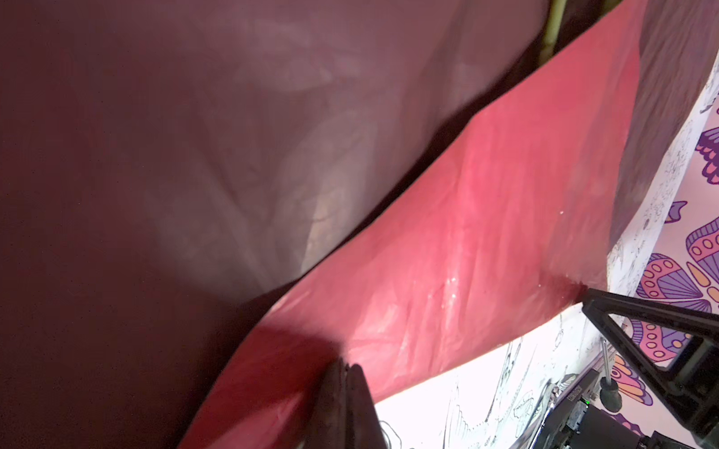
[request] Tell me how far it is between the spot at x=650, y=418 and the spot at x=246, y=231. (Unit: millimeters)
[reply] 826 mm
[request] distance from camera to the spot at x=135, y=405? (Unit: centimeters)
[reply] 6.0 cm
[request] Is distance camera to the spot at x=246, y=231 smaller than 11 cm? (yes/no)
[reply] yes
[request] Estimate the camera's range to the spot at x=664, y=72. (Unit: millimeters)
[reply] 230 mm
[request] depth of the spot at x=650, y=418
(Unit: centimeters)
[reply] 59.2 cm
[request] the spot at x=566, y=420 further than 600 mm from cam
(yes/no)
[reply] no
